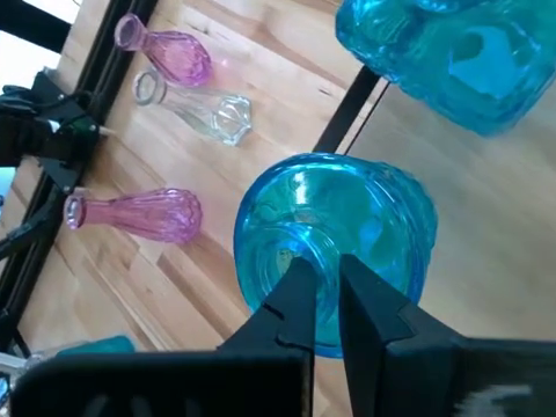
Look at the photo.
The off-center distance of the pink ribbed vase at [156, 214] from the gripper centerline is 0.16 metres to the left.
Aiming the tool tip at the blue vase at [380, 221] without moving forward requires 0.02 metres to the right and 0.01 metres up.
Along the gripper's pointing direction, the pink ribbed vase at [156, 214] lies ahead of the fingertips by 0.30 metres.
